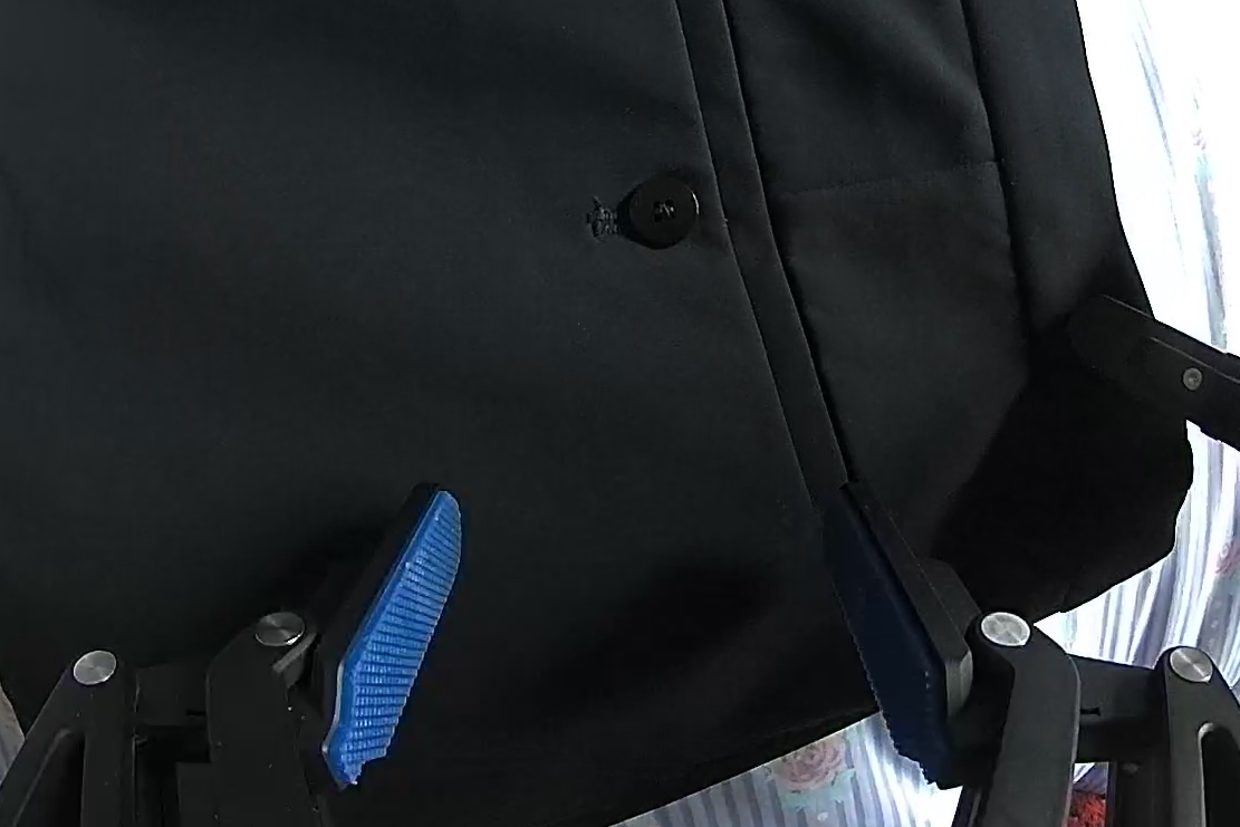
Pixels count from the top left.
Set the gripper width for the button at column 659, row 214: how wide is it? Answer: Something like 18 millimetres.
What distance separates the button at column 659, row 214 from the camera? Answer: About 154 millimetres from the camera.
